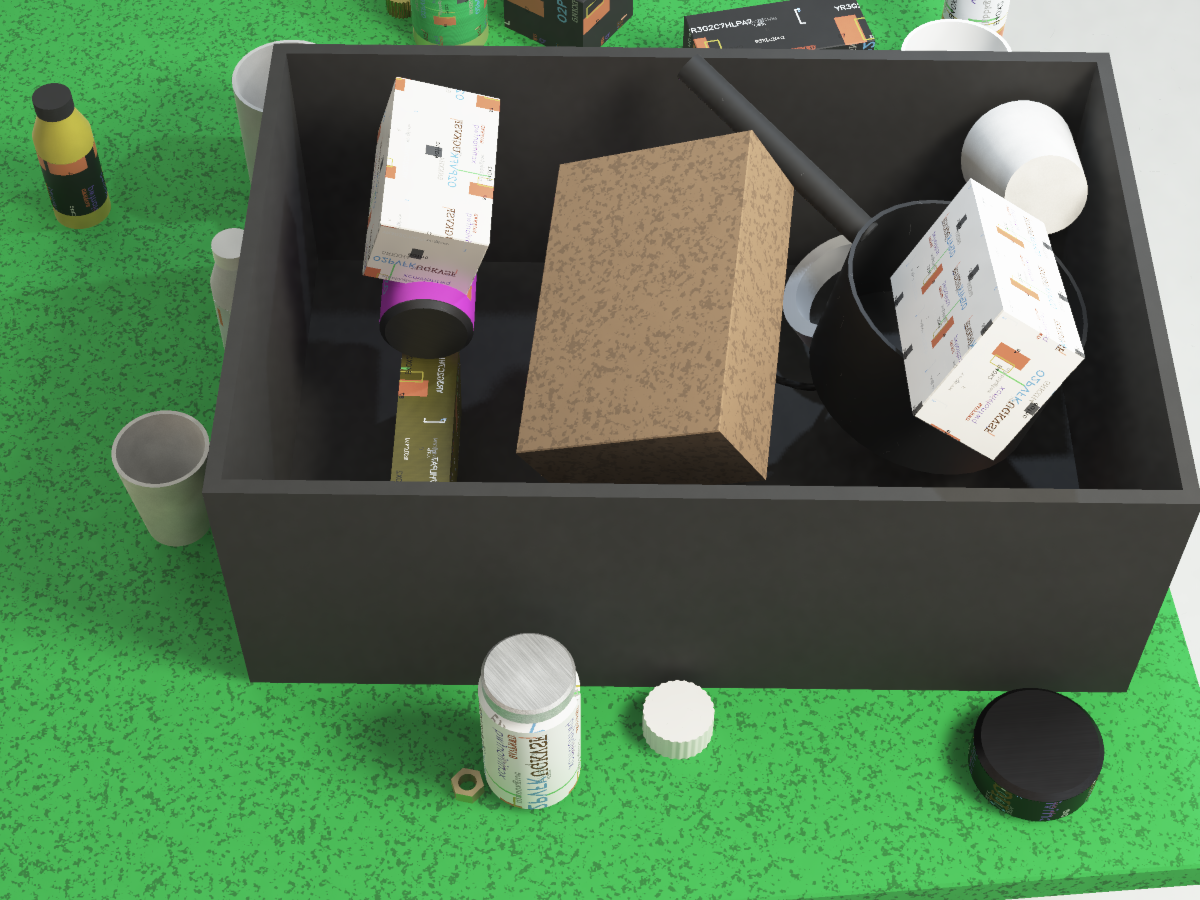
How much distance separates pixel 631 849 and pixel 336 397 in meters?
0.433

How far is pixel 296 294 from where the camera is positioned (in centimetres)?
152.6

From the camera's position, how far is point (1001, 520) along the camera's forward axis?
1242 mm

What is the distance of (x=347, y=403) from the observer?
1.548m

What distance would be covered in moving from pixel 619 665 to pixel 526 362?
29.6 centimetres

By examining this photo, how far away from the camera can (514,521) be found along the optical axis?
1.248 m

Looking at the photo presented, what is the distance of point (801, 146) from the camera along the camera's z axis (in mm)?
1533

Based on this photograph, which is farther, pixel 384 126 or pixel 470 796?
pixel 384 126

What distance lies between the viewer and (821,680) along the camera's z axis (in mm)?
1393

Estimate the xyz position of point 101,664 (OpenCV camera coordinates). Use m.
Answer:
(-0.344, 0.148, 1.411)

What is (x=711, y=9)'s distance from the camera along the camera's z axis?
5.996ft

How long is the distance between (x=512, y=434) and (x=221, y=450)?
328mm

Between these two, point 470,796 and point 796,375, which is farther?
point 796,375

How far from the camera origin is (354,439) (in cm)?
152.7

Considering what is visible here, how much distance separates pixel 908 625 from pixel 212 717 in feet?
1.545

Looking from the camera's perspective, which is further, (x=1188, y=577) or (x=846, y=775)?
(x=1188, y=577)

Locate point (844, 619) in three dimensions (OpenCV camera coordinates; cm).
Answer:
(15.9, 11.0, 133.2)
